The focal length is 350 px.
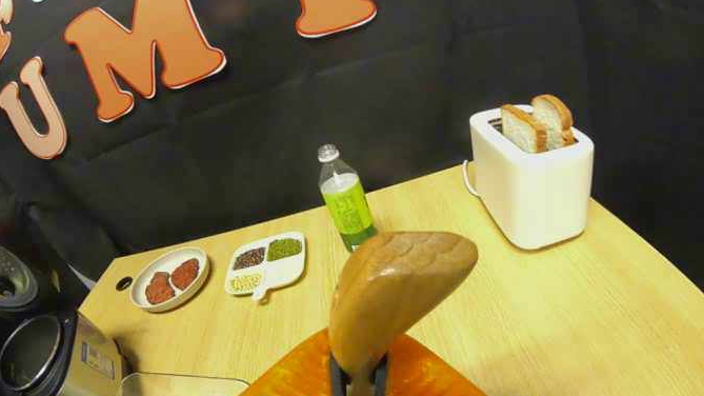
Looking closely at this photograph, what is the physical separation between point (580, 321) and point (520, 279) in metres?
0.110

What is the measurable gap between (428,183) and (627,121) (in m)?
0.509

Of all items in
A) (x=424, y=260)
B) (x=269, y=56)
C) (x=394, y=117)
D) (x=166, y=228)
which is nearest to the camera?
(x=424, y=260)

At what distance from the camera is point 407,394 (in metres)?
0.089

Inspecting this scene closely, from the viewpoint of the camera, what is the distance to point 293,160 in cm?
73.2

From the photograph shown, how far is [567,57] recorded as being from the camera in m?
0.608

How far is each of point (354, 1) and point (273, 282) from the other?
60.0cm

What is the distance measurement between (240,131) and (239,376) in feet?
1.766

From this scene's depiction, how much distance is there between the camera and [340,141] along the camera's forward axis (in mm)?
712

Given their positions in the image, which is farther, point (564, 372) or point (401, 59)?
point (401, 59)

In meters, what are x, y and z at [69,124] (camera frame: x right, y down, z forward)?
(-0.735, -0.198, 0.640)

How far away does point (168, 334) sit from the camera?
0.491m

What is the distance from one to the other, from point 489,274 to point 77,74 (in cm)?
97.2

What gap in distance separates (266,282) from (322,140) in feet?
1.153

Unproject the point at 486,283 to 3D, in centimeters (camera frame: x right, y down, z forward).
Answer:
(17.6, 13.0, 41.1)

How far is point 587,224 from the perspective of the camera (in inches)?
16.67

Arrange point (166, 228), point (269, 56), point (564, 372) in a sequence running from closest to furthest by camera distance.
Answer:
point (564, 372), point (269, 56), point (166, 228)

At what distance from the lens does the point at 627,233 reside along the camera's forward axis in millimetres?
369

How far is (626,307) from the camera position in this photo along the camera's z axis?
0.278 metres

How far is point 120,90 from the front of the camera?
0.608m

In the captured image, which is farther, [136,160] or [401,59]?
[136,160]

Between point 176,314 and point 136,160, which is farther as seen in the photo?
point 136,160

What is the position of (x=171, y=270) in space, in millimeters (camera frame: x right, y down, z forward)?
(-402, 189, 671)
